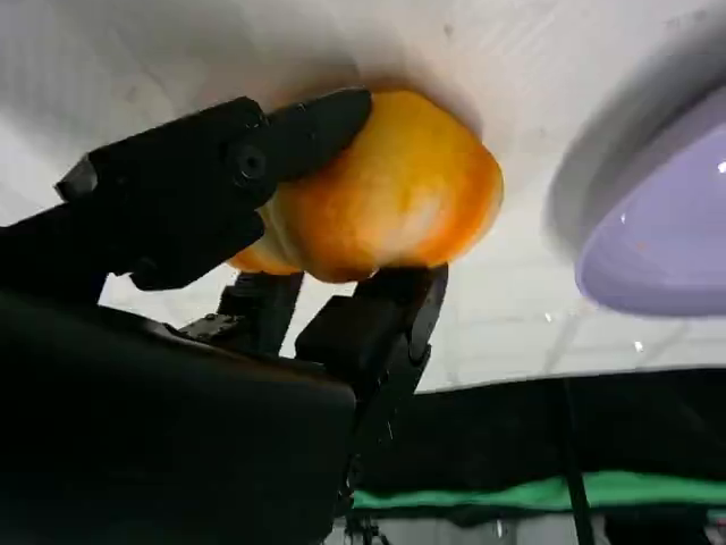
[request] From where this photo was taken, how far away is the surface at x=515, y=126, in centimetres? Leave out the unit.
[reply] 15.6
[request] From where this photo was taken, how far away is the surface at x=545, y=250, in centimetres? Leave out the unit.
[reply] 23.3
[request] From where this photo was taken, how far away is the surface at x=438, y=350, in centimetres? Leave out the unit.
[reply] 38.7
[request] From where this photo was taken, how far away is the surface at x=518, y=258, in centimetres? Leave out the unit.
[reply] 24.1
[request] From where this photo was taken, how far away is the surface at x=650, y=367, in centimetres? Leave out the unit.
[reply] 43.4
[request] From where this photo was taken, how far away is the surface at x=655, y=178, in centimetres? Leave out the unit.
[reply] 13.4
